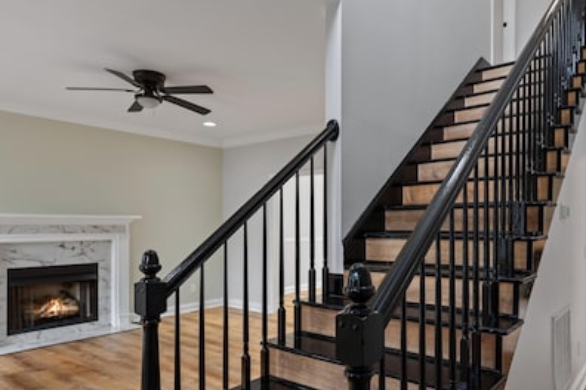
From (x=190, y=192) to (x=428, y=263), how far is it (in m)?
5.06

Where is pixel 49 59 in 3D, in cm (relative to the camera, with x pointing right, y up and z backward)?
(-193, 107, -397)

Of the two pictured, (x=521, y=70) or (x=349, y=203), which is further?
(x=349, y=203)

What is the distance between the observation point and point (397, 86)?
10.5 ft

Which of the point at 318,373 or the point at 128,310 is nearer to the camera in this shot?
the point at 318,373

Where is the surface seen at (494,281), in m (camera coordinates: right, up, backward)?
(0.88, -0.37, -1.82)

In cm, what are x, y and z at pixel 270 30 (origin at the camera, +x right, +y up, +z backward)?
(-14, 114, -326)

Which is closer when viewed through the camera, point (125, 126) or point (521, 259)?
point (521, 259)

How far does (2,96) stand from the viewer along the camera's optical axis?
16.9 ft

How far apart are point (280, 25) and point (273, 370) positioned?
7.37 ft

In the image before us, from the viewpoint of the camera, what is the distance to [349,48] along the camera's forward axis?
9.24 feet

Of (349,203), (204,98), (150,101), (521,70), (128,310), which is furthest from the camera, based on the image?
(128,310)

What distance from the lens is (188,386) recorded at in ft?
11.9

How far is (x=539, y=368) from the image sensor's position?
211 cm

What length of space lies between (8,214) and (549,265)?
527cm

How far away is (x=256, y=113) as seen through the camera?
5635 mm

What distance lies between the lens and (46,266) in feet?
18.1

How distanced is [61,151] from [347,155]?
4.28m

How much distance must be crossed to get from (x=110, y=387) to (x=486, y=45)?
483 cm

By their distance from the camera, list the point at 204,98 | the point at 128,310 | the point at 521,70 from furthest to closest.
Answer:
the point at 128,310
the point at 204,98
the point at 521,70

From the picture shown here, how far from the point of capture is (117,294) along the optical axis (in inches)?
235

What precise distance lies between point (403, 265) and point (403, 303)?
12cm

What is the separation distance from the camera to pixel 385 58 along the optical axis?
310 cm
